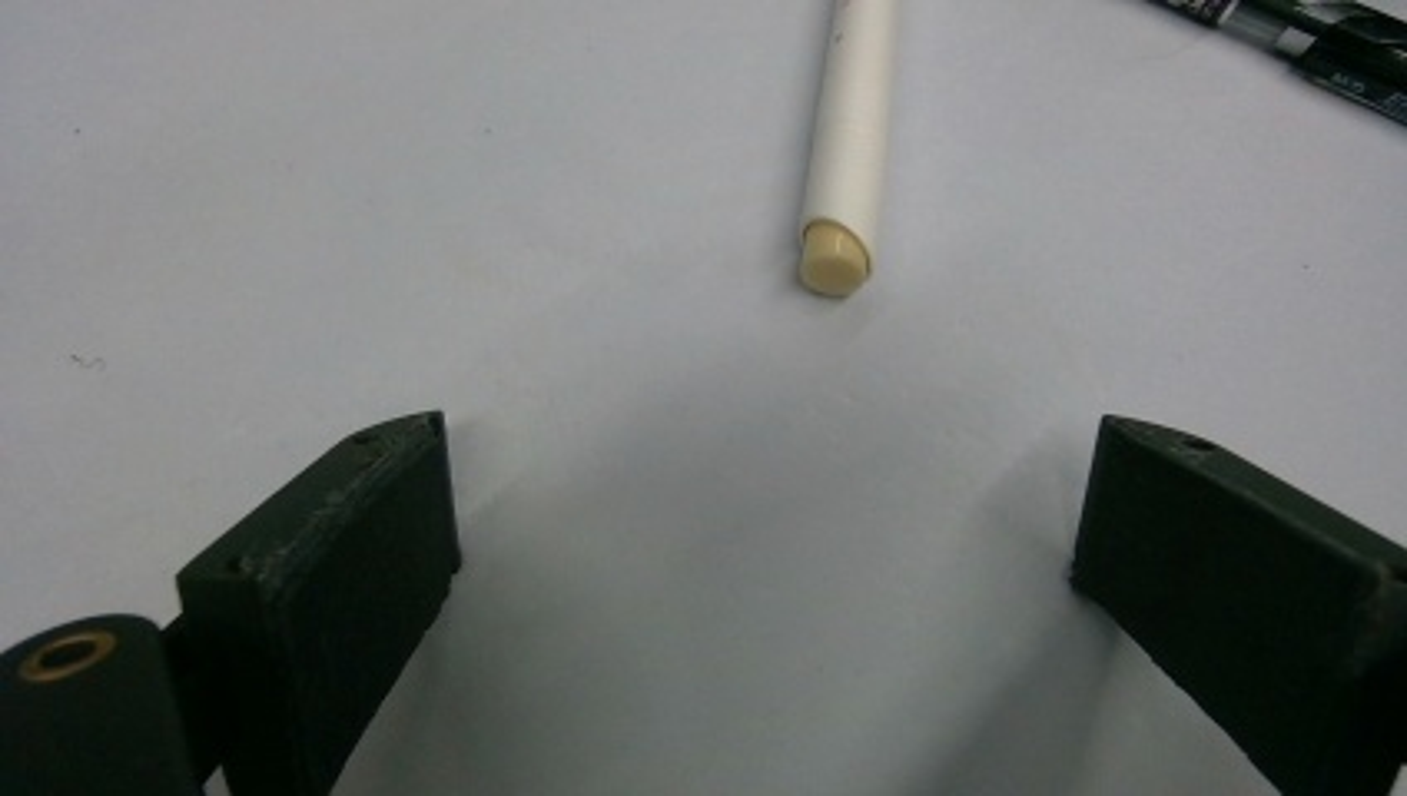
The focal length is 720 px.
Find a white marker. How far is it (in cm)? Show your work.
Location: (847, 140)
Endpoints: (816, 143), (885, 151)
Size in pixels = sqrt((885 - 816)^2 + (151 - 143)^2) = 69 px
True size ≈ 1.2 cm
Distance = focal length * true size / size in pixels = 720 * 1.2 / 69 = 12.5 cm
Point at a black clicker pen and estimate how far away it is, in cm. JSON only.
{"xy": [1342, 41], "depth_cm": 14.0}
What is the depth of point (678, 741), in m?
0.093
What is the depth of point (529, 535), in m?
0.105
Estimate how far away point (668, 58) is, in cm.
14.7
